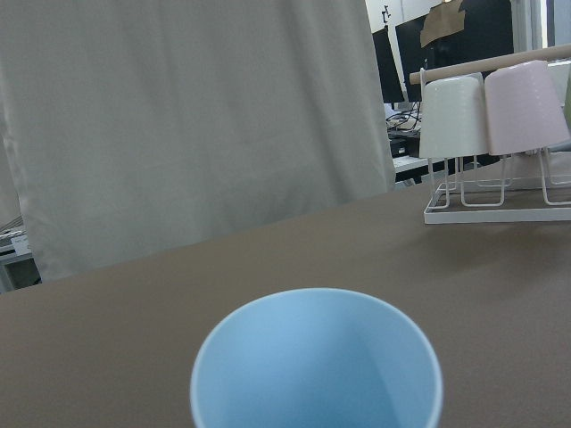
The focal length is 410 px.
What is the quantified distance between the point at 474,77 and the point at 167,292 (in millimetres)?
425

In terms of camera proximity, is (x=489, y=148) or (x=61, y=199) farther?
(x=61, y=199)

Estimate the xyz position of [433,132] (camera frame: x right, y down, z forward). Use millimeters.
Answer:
(160, -91, 451)

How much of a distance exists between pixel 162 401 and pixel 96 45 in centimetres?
101.0

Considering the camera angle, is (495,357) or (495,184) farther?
(495,184)

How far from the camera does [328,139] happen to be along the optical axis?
1.205 meters

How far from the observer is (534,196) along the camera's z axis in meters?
0.506

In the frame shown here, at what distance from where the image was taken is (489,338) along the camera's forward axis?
27.8cm

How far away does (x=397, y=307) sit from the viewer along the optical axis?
33.8cm

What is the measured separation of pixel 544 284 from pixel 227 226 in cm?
95.4

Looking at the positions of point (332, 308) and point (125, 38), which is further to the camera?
point (125, 38)

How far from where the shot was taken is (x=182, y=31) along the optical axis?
1.075m

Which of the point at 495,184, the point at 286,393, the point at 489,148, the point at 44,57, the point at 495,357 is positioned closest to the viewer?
the point at 286,393

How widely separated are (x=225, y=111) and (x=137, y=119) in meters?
0.231

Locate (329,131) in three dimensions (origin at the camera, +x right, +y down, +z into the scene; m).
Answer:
(0.126, -0.245, 1.198)

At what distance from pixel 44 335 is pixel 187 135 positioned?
0.789 metres

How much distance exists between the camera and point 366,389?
0.177 metres

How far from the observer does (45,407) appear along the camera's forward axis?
11.91 inches

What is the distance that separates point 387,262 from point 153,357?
0.236 meters

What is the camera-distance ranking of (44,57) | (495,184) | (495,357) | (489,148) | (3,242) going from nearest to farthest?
(495,357) → (489,148) → (495,184) → (44,57) → (3,242)

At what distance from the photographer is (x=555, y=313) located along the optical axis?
288 mm

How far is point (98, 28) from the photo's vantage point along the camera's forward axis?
1029 millimetres

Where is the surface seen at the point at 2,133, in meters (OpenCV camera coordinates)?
(-0.716, -0.210, 1.043)
